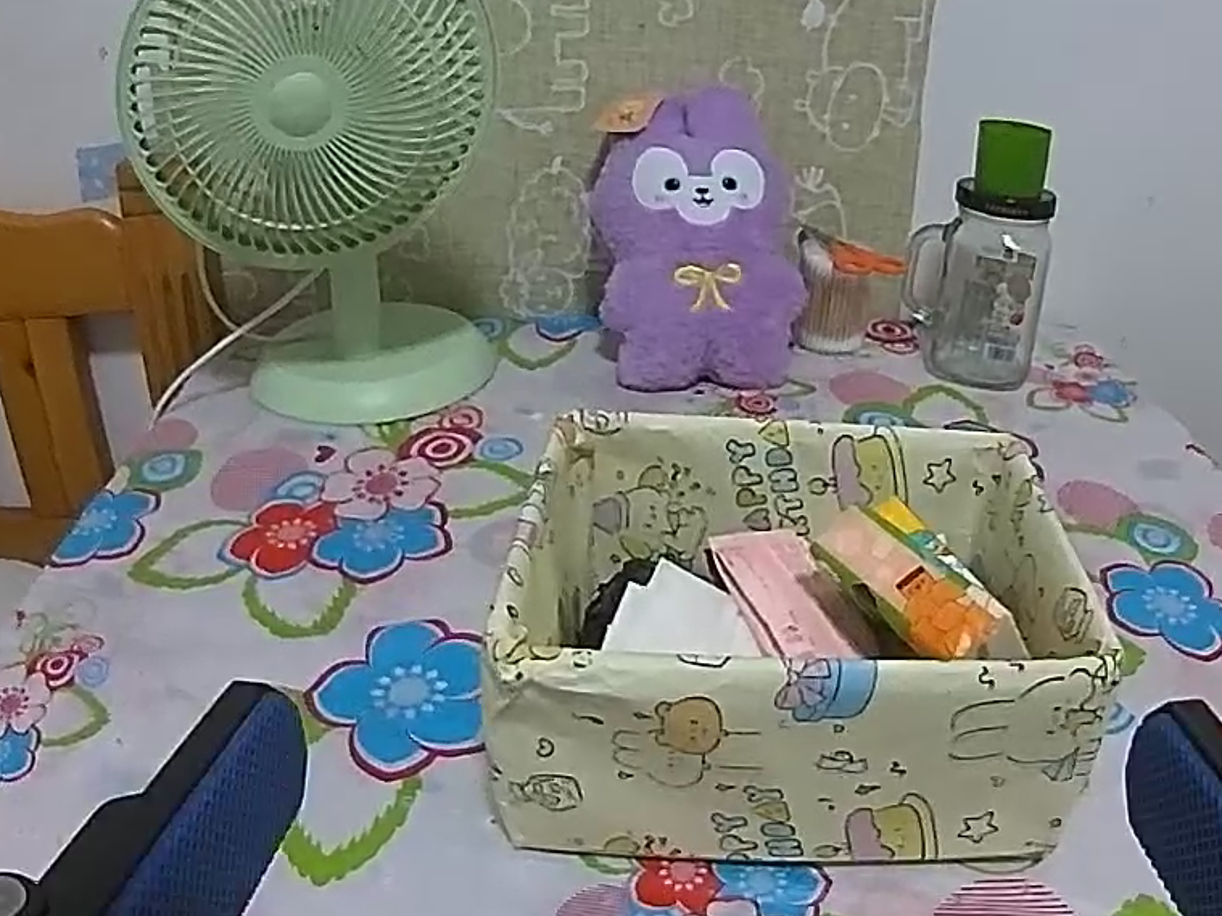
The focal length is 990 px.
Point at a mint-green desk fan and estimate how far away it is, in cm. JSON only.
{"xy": [308, 136], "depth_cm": 47.7}
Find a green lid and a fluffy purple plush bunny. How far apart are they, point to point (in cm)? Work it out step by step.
Green lid: pixel (1015, 156), depth ≈ 63.1 cm
Fluffy purple plush bunny: pixel (696, 266), depth ≈ 64.5 cm
Difference across the image ≈ 22.7 cm
Depth difference = 64.5 - 63.1 = 1.4 cm
Straight-line distance = √(difference across the image² + depth difference²) = √(22.7² + 1.4²) = 22.7 cm
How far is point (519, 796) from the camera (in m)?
0.299
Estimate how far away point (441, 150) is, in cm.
52.3
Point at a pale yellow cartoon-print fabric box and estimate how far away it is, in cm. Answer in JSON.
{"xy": [796, 763], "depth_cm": 28.7}
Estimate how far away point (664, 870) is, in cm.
31.4
